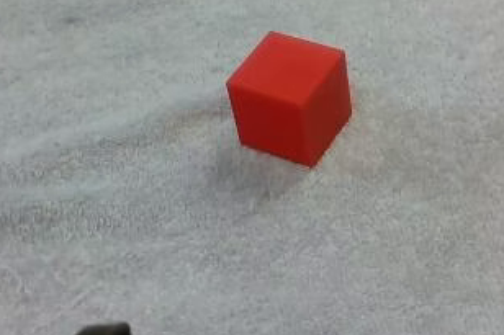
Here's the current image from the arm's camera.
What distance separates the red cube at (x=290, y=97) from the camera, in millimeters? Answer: 419mm.
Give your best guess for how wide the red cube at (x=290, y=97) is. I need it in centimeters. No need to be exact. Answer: 6cm.
